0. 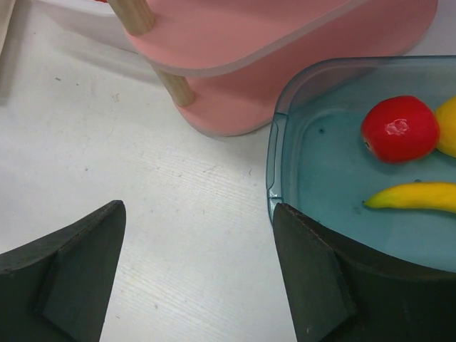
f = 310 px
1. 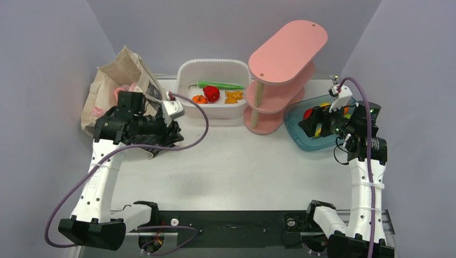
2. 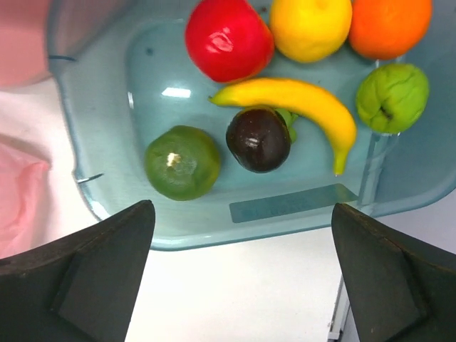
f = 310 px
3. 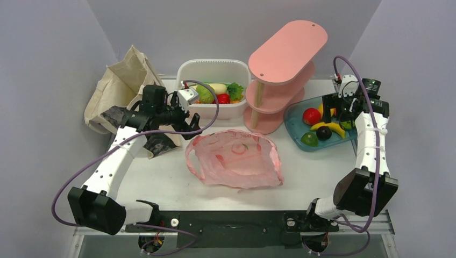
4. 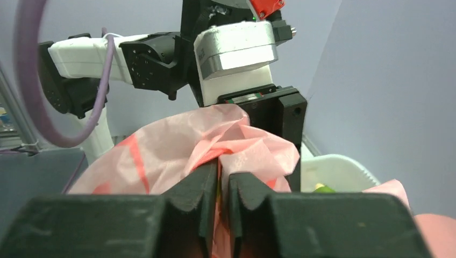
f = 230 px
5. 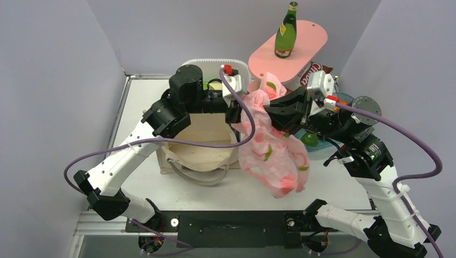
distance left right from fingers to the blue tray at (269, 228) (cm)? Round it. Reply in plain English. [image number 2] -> Maybe 2 centimeters to the right.
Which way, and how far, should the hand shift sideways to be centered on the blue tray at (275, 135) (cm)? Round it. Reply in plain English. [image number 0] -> Around 9 centimeters to the right.
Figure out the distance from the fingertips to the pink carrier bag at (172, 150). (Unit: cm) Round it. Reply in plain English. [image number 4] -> Close to 3 centimeters.
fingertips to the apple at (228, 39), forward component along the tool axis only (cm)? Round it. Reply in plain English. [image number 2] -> 17 centimeters from the fingertips.
